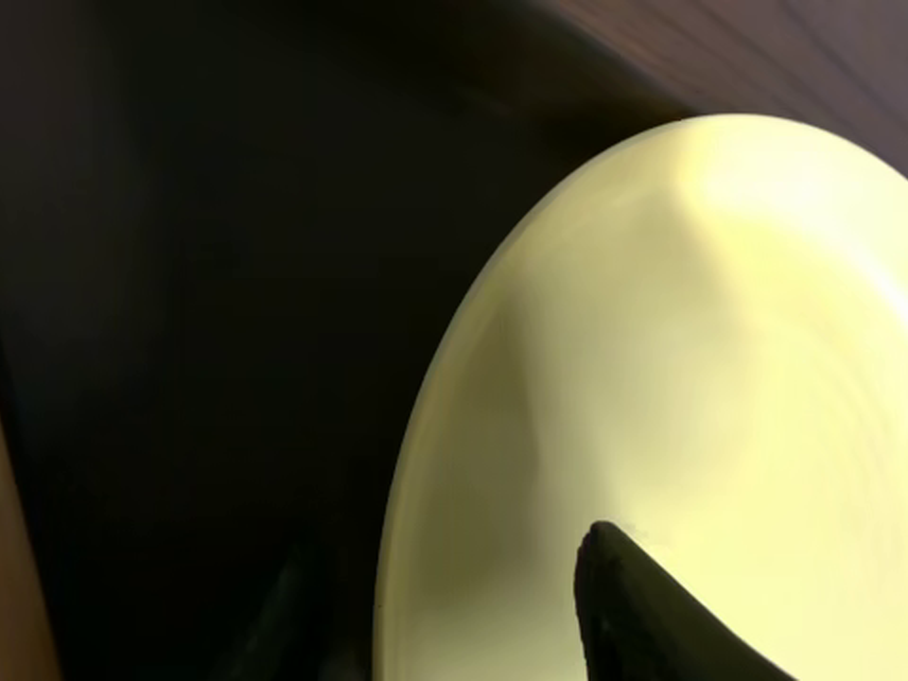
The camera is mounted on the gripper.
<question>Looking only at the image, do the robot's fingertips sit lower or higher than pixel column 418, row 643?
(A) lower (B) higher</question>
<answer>(B)</answer>
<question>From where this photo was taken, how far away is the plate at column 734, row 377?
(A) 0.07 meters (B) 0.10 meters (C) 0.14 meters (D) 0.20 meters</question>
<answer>(C)</answer>
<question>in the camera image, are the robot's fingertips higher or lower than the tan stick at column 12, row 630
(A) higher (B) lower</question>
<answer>(A)</answer>
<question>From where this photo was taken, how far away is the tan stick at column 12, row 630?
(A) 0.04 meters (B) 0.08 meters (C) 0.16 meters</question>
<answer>(B)</answer>
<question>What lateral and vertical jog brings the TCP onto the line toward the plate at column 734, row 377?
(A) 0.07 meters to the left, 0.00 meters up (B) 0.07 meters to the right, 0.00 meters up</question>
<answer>(B)</answer>
